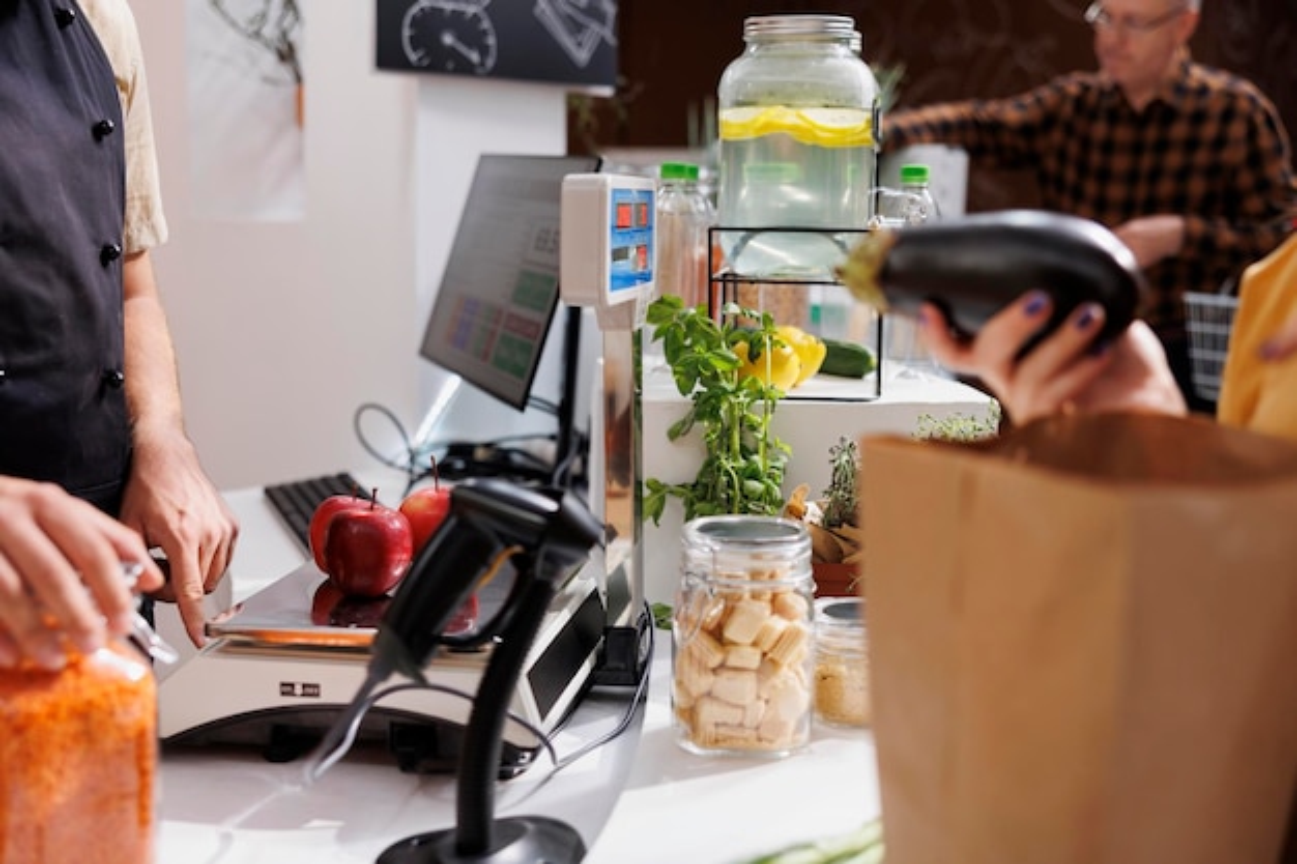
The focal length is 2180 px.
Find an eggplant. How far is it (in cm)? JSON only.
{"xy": [995, 268], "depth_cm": 121.2}
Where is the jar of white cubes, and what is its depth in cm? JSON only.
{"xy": [742, 637], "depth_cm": 157.5}
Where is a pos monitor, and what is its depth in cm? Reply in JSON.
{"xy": [506, 280], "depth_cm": 259.6}
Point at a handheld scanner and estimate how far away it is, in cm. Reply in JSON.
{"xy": [475, 556], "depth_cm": 137.4}
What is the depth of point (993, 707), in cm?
114.9
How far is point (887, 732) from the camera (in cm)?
121.7
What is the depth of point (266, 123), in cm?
305.9
